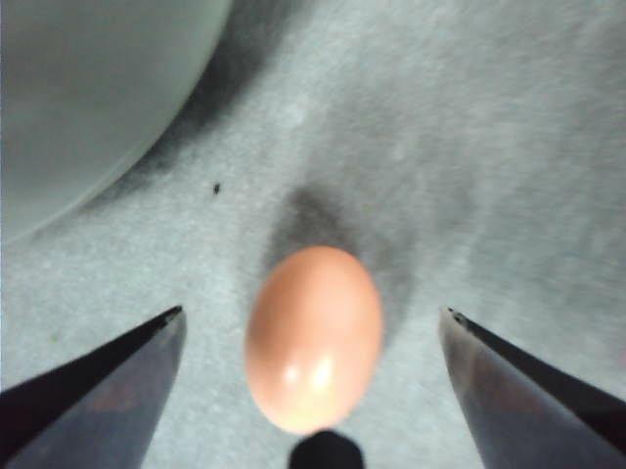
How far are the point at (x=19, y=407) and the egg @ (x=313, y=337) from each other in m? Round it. around 0.07 meters
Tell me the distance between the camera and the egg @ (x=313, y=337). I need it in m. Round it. around 0.13 meters
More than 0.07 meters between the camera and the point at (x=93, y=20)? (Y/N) Y
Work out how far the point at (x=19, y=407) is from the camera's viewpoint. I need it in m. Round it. around 0.06 meters
